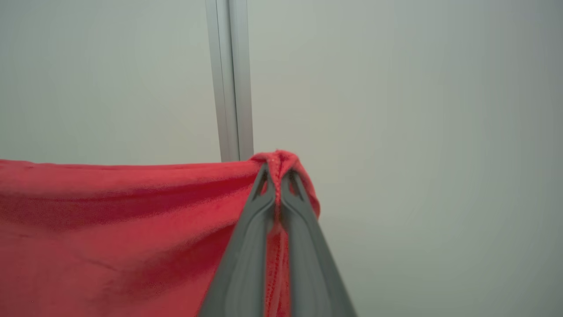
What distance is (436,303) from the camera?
1.553 ft

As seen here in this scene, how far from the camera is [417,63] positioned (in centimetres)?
34.4

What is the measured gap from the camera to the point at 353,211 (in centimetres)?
43.5

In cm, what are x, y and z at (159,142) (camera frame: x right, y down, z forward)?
(-25.4, -2.7, 44.6)

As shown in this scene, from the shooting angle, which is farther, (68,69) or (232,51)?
(68,69)

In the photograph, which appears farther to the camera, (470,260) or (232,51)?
(470,260)

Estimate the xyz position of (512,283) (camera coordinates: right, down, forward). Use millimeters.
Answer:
(506, 280, 432)

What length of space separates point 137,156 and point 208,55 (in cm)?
26.6

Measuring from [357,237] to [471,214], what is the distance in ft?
0.72

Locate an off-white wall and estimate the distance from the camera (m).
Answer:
(418,110), 0.363 m

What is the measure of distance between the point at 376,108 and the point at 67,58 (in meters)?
0.63

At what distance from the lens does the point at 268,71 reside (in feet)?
1.25

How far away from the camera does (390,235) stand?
43.9 centimetres

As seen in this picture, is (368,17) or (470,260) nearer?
(368,17)

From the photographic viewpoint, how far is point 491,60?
12.79 inches

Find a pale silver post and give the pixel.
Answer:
(231,79)

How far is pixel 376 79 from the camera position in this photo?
1.178 ft

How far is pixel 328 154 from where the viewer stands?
40.8 cm

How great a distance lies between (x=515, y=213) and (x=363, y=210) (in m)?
0.29
